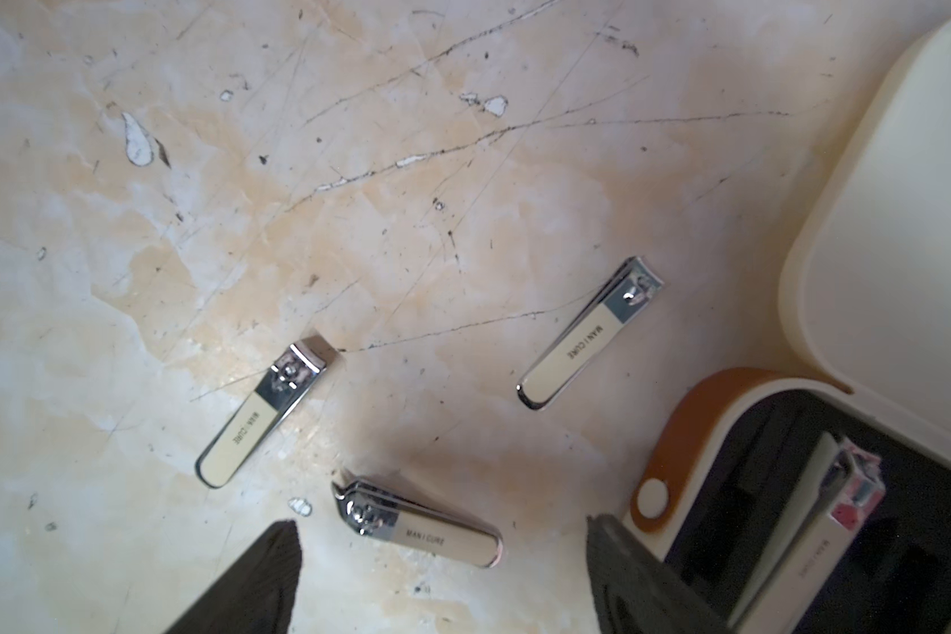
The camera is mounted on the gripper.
longest extent of the loose clipper = 0.06 meters
measured depth of the loose clipper = 0.13 meters
